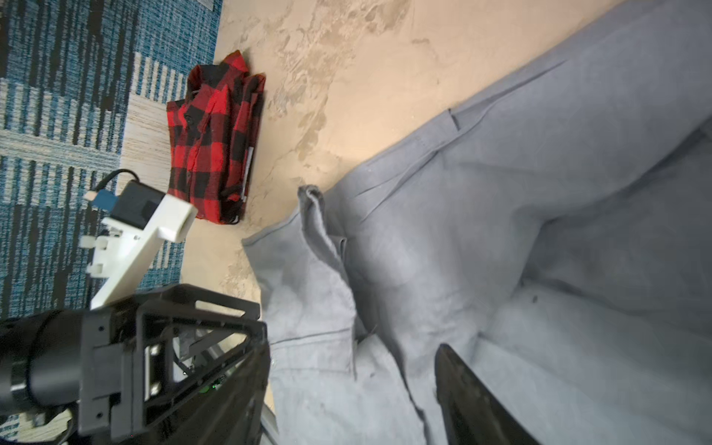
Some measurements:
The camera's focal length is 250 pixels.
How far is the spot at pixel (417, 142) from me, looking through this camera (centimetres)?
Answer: 20.1 cm or so.
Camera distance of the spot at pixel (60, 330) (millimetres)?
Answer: About 158 mm.
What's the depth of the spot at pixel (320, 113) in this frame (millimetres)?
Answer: Estimated at 281 mm.
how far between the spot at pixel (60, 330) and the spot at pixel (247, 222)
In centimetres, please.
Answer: It comes to 21.4 cm.
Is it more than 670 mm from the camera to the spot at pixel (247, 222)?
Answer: no
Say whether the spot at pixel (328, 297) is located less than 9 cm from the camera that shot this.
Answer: no
